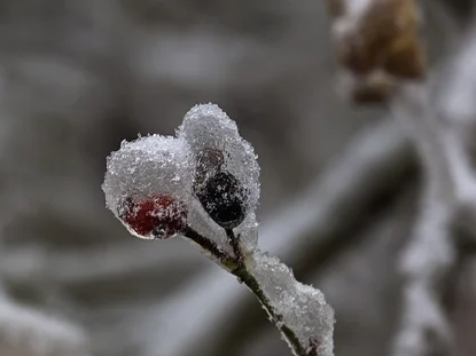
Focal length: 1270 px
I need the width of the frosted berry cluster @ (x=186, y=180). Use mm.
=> The real-world width of the frosted berry cluster @ (x=186, y=180) is close to 16 mm.
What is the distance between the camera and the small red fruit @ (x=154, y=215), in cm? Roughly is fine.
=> The camera is separated from the small red fruit @ (x=154, y=215) by 13 cm.
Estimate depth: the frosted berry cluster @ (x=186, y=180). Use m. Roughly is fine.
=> The frosted berry cluster @ (x=186, y=180) is at a depth of 0.13 m.
